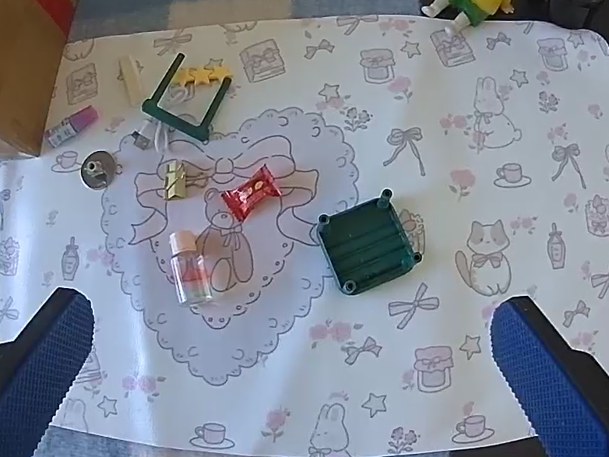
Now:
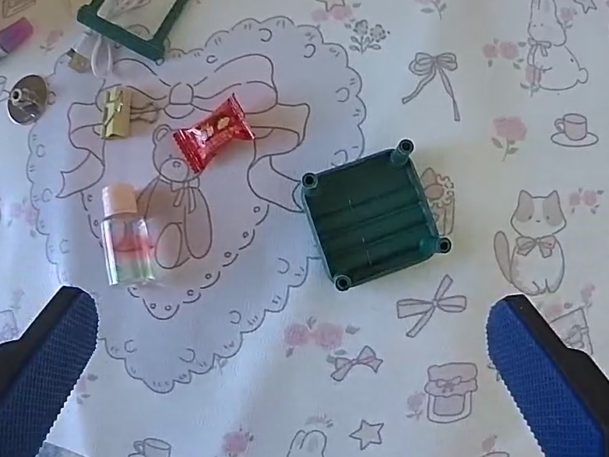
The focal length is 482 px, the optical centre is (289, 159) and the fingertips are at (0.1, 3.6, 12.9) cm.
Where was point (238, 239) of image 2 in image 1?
[272, 267]
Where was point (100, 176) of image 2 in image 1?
[164, 227]
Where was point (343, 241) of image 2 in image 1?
[348, 262]
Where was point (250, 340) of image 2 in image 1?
[284, 339]
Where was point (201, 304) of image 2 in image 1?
[247, 316]
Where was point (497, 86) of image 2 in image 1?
[452, 148]
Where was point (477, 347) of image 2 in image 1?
[451, 336]
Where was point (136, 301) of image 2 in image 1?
[197, 317]
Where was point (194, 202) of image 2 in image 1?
[239, 242]
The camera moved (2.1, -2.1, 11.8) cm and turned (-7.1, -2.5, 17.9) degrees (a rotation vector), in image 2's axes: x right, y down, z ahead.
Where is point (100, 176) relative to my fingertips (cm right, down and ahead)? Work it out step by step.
Match in image 1: (164, 227)
Lens distortion: too large to triangulate
Estimated depth ≈ 25.0 cm
Right of the camera ≈ -10.4 cm
Down from the camera ≈ 0.9 cm
Offset = (right, down, depth) - fingertips = (-10.4, 0.9, 25.0) - (0.1, 3.6, 12.9) = (-10.5, -2.7, 12.1) cm
Is that point where the fingertips would close? no
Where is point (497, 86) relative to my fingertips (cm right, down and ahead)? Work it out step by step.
Match in image 1: (452, 148)
Lens distortion: too large to triangulate
Estimated depth ≈ 25.3 cm
Right of the camera ≈ 11.8 cm
Down from the camera ≈ -4.1 cm
Offset = (right, down, depth) - fingertips = (11.8, -4.1, 25.3) - (0.1, 3.6, 12.9) = (11.7, -7.7, 12.4) cm
Is that point where the fingertips would close? no
